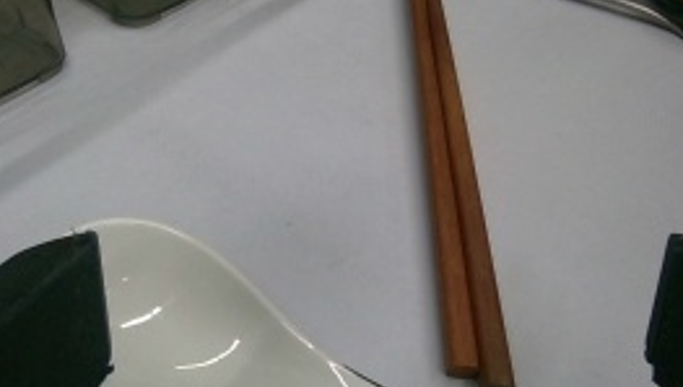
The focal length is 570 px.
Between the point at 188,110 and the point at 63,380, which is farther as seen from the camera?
the point at 188,110

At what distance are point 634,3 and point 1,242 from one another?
0.891ft

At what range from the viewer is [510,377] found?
0.132 m

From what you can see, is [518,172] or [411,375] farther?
[518,172]

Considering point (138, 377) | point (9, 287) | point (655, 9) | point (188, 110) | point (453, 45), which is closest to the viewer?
point (9, 287)

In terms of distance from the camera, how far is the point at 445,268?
0.150 m

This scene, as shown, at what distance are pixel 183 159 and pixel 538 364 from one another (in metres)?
0.116

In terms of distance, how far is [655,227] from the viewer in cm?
18.1

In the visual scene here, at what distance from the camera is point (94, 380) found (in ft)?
0.255

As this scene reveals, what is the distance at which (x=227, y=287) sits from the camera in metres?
0.131

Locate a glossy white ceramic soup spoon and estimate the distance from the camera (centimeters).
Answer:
(271, 364), 12.2 centimeters

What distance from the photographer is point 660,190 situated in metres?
0.192

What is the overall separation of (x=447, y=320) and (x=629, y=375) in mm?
50

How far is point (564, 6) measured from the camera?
262 mm

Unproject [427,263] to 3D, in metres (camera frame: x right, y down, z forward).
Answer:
(0.024, 0.020, 0.159)

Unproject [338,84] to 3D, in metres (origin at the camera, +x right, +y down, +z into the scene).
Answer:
(-0.001, -0.039, 0.204)

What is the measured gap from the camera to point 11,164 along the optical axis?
0.527 ft

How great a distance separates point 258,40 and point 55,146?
0.276ft
